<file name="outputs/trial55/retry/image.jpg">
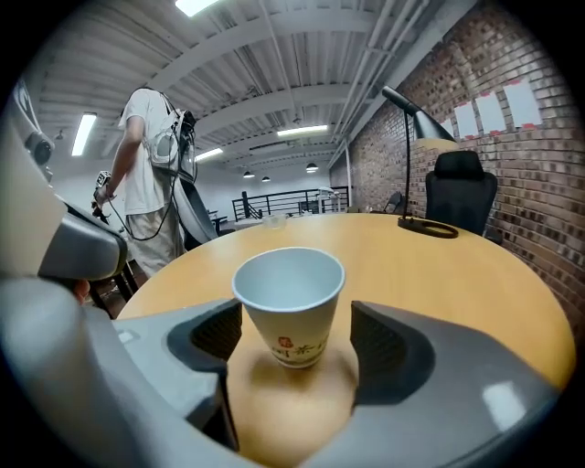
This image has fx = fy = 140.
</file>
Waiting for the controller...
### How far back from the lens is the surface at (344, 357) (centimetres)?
9.6

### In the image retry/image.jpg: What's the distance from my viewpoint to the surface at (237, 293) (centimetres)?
7.0

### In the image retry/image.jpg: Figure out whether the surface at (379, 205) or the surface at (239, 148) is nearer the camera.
surface at (379, 205)

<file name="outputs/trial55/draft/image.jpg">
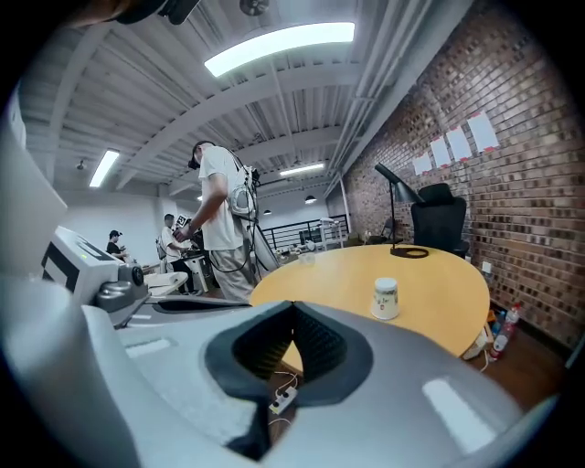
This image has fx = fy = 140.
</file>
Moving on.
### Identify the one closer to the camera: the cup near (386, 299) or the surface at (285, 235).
cup near (386, 299)

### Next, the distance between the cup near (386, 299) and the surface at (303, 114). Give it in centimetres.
306.9

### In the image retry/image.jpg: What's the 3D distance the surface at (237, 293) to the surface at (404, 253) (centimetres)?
33.1

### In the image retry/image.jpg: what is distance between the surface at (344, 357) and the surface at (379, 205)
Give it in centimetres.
311.2

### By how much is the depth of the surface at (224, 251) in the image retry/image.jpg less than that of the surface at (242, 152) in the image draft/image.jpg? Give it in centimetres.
247.8

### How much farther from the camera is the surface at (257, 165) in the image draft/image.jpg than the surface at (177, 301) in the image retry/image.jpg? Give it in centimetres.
354.9

